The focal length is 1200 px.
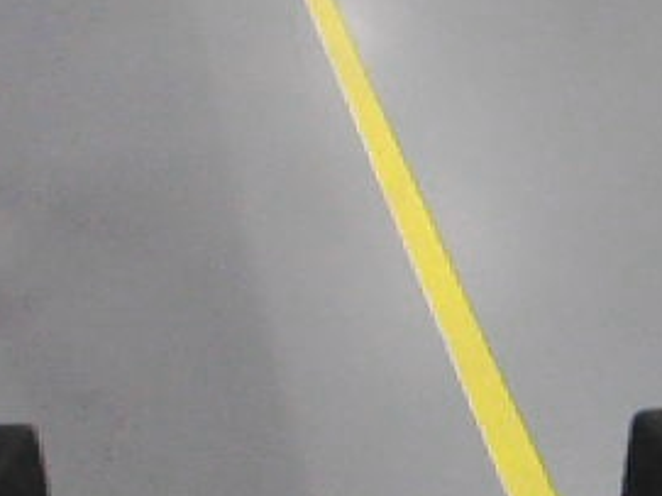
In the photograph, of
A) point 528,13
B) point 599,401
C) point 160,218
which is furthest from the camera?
point 528,13

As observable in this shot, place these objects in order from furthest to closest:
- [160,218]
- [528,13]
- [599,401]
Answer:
[528,13]
[160,218]
[599,401]

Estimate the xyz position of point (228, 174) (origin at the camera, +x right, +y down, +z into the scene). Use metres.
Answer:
(-0.165, -0.118, 1.943)

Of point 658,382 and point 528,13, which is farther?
point 528,13

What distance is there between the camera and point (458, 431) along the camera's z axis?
1.486 metres

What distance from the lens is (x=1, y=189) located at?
1.934 metres

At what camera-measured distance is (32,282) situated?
1.746 m

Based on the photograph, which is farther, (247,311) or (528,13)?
(528,13)

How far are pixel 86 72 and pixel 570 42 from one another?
35.61 inches

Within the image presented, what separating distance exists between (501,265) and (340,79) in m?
0.597

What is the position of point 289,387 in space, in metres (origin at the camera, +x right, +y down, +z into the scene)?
(-0.052, 0.178, 1.556)

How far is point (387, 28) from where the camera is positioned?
2.334 metres

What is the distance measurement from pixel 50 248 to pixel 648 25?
1.216 m

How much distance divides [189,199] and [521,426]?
0.678 meters

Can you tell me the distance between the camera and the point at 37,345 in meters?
1.639

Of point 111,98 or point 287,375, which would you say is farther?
point 111,98

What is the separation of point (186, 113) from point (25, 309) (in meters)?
0.543

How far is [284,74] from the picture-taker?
2195 mm

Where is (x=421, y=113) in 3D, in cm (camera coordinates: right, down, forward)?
(15.7, -23.3, 207.8)

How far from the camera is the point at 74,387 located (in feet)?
5.153

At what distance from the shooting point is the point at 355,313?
1.666 m

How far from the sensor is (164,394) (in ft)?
5.105

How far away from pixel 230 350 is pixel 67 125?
66.2 cm
